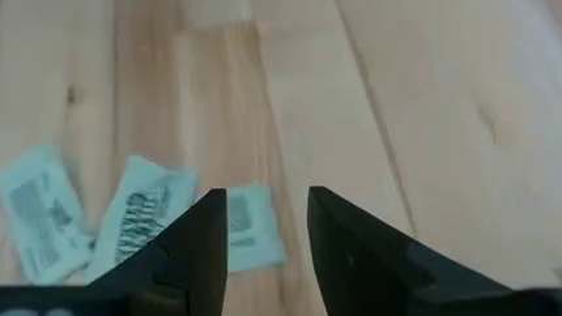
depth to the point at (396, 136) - 18.9 cm
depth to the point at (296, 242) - 17.3 cm
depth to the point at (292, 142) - 19.1 cm
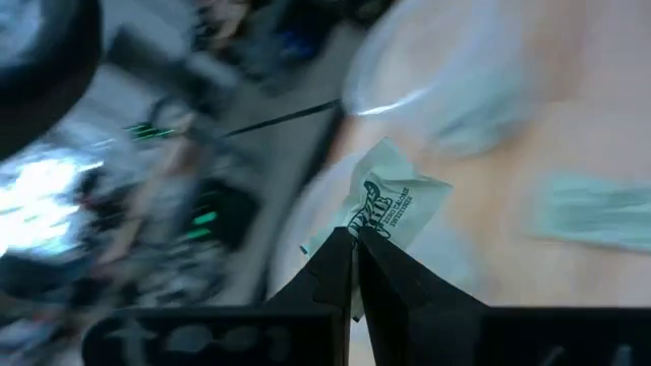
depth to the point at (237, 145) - 327.4 cm
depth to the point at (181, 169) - 297.4 cm
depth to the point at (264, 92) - 346.8 cm
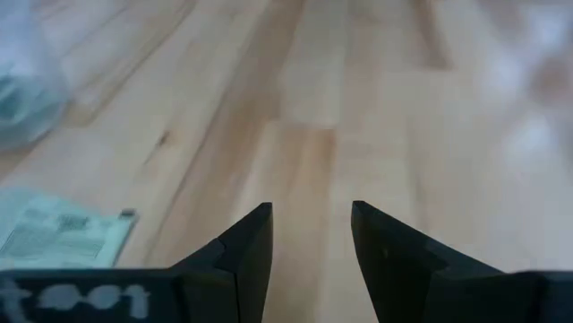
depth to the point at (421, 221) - 15.0 cm
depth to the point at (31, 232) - 14.0 cm
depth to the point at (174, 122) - 19.7 cm
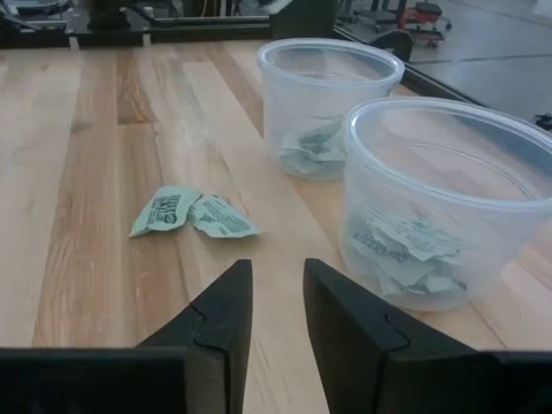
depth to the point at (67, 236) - 23.4 cm
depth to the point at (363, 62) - 31.2 cm
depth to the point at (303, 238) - 25.7 cm
